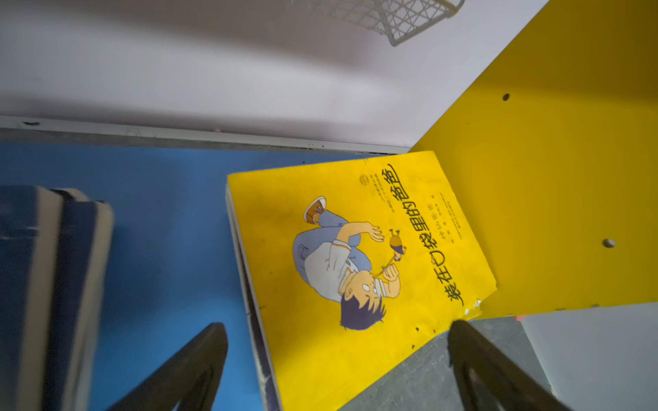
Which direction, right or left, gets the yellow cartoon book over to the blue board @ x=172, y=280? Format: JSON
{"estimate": "left"}
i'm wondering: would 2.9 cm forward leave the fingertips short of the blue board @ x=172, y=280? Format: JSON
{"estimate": true}
